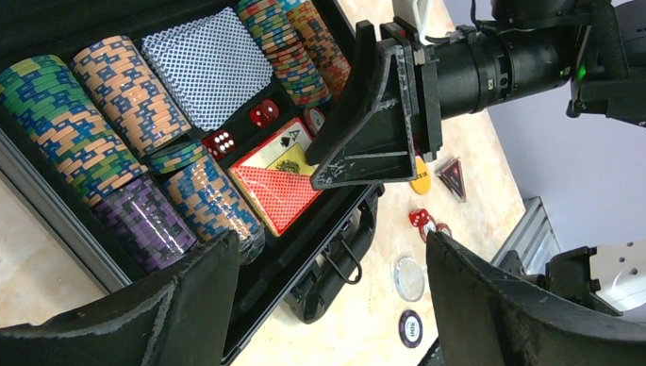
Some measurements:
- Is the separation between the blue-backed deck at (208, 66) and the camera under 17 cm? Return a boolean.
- false
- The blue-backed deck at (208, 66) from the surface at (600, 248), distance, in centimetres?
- around 48.5 cm
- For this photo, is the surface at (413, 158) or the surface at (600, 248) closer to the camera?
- the surface at (413, 158)
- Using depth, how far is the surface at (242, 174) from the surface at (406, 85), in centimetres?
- around 13.6 cm
